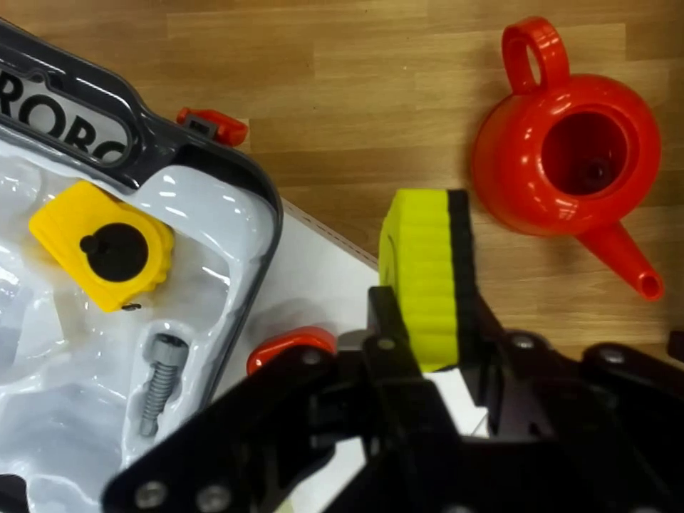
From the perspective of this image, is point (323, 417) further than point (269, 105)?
No

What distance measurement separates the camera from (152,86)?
41.3cm

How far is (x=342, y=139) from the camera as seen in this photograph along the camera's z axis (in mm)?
412

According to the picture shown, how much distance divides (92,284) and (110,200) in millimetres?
43

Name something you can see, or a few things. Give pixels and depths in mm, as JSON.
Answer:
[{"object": "yellow tape measure", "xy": [103, 245], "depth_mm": 259}]

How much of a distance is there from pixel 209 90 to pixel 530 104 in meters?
0.239

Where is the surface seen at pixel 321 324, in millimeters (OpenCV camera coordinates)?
(-12, 41, 310)

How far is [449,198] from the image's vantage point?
17.1cm

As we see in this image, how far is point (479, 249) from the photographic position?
1.364ft

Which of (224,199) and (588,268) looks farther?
(588,268)

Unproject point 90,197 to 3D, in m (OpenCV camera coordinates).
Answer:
(-0.126, -0.029, 0.259)

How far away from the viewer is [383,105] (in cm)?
40.8

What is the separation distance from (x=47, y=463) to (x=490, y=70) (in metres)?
0.388

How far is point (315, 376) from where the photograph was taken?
4.46 inches

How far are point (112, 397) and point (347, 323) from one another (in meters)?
0.139

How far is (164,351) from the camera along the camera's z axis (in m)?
0.256

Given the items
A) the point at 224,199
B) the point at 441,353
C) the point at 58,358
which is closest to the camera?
the point at 441,353

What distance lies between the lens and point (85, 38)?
40.8 centimetres
